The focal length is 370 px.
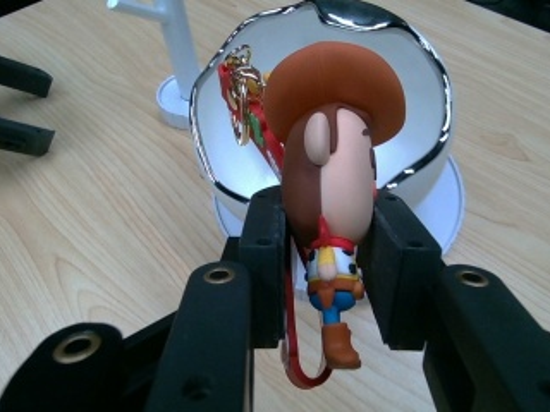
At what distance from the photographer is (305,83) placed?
84mm

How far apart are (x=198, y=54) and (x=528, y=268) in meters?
0.328

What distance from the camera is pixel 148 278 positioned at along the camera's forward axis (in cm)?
23.6

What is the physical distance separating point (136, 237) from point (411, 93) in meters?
0.192

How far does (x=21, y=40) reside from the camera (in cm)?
39.1

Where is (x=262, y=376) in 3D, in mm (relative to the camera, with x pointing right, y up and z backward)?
(-7, -91, -200)

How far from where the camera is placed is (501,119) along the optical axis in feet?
0.968

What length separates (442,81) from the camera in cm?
16.9

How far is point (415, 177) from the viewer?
0.158 metres

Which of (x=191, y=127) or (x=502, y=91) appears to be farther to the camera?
(x=502, y=91)

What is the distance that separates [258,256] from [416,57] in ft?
0.512

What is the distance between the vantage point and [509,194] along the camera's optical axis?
0.835ft

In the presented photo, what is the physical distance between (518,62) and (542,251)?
201mm

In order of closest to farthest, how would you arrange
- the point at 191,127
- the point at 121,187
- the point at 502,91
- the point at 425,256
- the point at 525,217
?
the point at 425,256 → the point at 191,127 → the point at 525,217 → the point at 121,187 → the point at 502,91

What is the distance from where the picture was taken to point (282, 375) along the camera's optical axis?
0.655ft

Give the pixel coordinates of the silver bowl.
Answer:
(409, 163)

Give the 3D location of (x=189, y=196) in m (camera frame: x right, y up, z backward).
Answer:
(-0.060, 0.007, -0.269)

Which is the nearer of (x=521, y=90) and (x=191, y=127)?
(x=191, y=127)
